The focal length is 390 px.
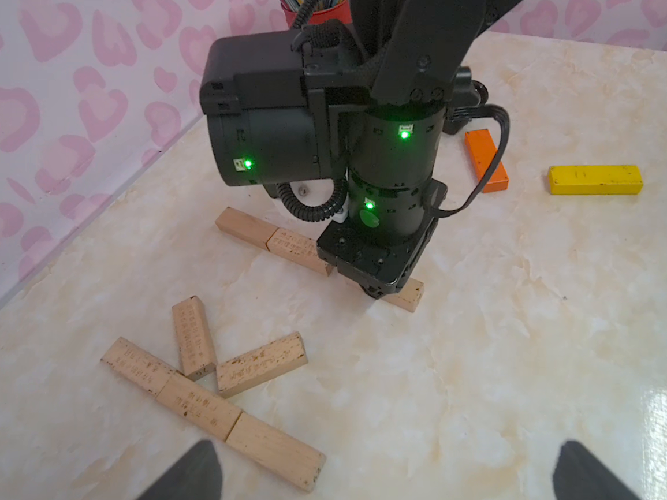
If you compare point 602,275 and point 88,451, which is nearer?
point 602,275

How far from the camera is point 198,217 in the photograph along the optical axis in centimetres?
48.9

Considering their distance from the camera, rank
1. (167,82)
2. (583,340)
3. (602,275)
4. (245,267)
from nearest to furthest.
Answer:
1. (583,340)
2. (602,275)
3. (245,267)
4. (167,82)

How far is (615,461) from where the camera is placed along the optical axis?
0.841 ft

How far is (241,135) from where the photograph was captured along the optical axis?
0.19 m

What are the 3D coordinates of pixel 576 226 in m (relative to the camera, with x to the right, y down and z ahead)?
(0.250, -0.023, 0.368)

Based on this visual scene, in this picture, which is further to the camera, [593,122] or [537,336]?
[593,122]

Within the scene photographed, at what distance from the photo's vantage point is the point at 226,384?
34.5 cm

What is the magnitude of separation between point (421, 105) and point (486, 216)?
24.4 cm

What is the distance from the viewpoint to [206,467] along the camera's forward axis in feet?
0.31

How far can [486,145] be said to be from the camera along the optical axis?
0.44 m

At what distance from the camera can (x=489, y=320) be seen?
33.5cm

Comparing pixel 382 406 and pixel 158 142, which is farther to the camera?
pixel 158 142

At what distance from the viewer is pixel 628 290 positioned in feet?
1.05

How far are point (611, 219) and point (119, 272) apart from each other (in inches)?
20.79

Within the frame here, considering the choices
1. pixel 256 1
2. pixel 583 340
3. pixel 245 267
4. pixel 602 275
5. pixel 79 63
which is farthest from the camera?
pixel 256 1

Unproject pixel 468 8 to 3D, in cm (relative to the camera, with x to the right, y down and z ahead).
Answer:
(4.8, -8.0, 12.9)

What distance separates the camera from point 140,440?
0.35 m

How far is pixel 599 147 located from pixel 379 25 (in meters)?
0.40

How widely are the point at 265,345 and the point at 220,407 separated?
0.185ft

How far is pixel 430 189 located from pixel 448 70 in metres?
0.11

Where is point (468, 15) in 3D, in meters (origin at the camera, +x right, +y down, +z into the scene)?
(0.048, -0.079, 0.131)

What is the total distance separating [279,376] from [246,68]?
0.814ft
